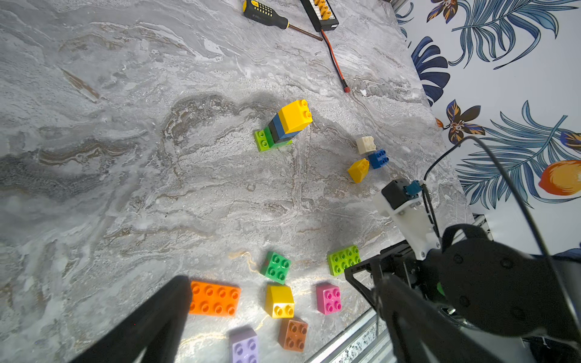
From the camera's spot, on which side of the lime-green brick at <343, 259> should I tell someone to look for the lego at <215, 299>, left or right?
left
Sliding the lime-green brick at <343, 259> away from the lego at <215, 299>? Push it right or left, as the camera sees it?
right
